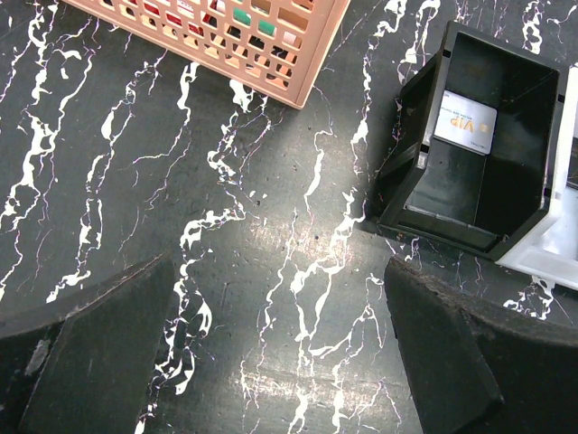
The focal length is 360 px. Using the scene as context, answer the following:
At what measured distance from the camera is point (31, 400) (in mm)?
66

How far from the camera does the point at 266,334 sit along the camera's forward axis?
314 millimetres

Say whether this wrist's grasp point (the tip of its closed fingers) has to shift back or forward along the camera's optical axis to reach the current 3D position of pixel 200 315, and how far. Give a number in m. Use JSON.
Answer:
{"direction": "forward", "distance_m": 0.160}

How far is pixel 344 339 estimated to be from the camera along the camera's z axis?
1.060 ft

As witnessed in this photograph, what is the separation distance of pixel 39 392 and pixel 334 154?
31.4 centimetres

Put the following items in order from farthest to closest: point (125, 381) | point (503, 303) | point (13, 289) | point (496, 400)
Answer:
point (503, 303) > point (13, 289) > point (125, 381) > point (496, 400)

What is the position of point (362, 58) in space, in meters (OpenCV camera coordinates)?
(0.084, -0.169, 0.371)

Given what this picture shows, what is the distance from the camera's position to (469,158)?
0.37 metres

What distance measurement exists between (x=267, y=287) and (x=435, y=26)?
0.34 metres

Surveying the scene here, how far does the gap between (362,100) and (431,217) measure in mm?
141

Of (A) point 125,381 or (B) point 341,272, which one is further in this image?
(B) point 341,272

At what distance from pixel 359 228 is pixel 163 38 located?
259 mm

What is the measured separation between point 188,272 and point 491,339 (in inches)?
10.76

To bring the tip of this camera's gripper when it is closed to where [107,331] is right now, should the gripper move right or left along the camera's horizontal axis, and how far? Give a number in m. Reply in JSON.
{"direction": "left", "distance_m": 0.044}

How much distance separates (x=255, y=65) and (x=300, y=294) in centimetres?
21.0

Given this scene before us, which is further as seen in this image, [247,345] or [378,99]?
[378,99]

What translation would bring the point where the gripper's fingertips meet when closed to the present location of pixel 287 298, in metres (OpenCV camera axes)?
(0.006, 0.053, 0.172)

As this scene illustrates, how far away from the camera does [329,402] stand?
12.31 inches

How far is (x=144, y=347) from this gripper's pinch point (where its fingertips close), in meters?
0.06

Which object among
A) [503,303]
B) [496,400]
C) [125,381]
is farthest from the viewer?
[503,303]

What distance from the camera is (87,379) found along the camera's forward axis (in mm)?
84

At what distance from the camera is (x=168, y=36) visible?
12.81 inches

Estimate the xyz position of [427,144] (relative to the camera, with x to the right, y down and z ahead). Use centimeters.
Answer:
(11.4, -5.9, 27.6)

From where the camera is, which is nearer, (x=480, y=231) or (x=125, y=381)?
(x=125, y=381)

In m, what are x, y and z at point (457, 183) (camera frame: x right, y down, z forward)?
(0.179, -0.036, 0.359)

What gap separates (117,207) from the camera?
313mm

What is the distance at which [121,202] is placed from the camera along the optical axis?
0.31 metres
